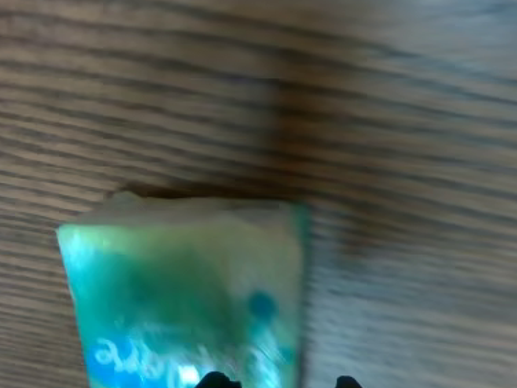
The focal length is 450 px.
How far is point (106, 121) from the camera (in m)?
0.11
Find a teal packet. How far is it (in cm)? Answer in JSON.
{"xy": [186, 264], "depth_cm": 10.0}
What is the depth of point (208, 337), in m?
0.10
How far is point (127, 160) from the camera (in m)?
0.12
